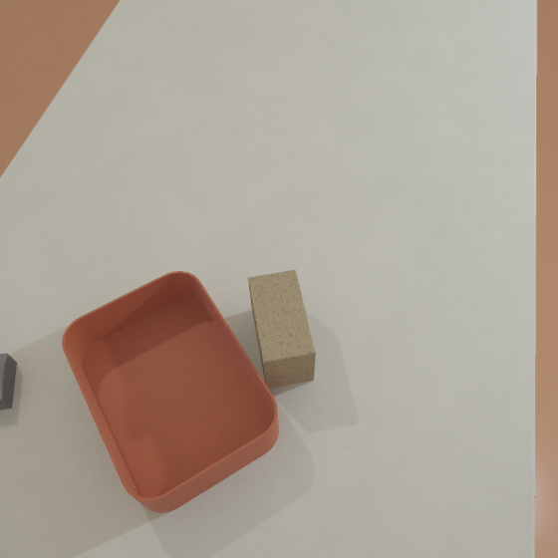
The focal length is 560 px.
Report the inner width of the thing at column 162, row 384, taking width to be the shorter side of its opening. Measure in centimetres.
Approximately 11.6 cm.

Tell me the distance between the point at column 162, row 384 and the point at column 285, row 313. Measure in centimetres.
Approximately 12.1 cm.

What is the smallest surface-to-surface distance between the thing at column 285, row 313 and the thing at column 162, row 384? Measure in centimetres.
Approximately 0.5 cm.

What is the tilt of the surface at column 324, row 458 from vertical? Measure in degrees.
Approximately 90°.

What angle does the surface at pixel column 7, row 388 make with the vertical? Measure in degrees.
Approximately 1°.

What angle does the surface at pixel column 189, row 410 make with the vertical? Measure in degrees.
Approximately 90°.

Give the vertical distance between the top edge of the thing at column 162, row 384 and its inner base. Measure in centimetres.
Approximately 4.2 cm.

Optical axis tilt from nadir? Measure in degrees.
Approximately 32°.

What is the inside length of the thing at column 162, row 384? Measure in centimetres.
Approximately 15.8 cm.

